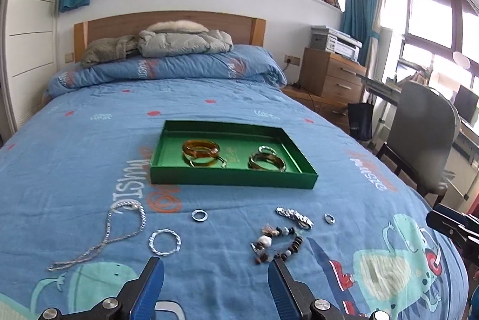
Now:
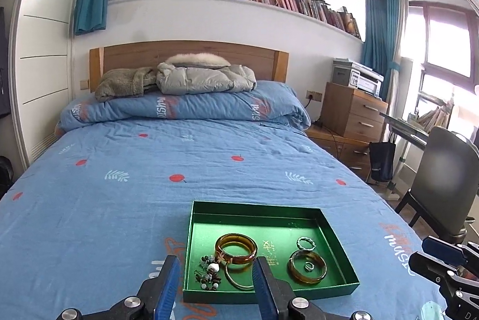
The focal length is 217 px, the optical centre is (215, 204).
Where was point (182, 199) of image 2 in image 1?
[158, 124]
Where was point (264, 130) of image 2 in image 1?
[239, 85]
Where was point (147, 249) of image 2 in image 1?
[124, 154]
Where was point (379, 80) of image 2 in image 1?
[358, 46]
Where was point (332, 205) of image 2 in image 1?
[296, 133]
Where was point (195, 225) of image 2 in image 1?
[167, 138]
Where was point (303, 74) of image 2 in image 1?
[281, 39]
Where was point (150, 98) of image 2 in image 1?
[132, 62]
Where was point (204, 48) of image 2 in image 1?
[184, 16]
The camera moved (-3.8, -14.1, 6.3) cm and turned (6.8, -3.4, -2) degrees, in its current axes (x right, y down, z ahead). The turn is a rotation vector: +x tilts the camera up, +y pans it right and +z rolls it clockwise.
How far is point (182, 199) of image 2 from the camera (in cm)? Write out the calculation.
In image 1: (158, 124)
Lens distortion: too large to triangulate
Estimated depth ≈ 51.2 cm
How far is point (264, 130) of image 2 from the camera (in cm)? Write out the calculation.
In image 1: (239, 85)
Lens distortion: too large to triangulate
Estimated depth ≈ 110.4 cm
